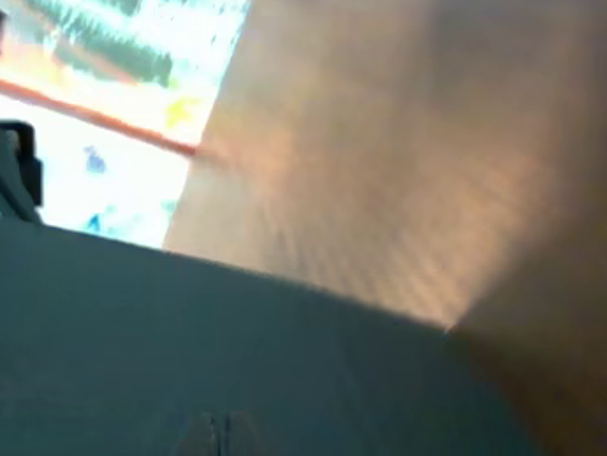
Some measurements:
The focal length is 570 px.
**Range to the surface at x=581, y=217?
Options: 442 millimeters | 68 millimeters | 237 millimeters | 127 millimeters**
237 millimeters

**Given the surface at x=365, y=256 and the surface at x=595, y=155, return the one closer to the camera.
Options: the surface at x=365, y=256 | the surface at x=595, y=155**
the surface at x=595, y=155

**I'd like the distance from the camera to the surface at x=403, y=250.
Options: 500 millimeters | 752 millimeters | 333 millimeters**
333 millimeters

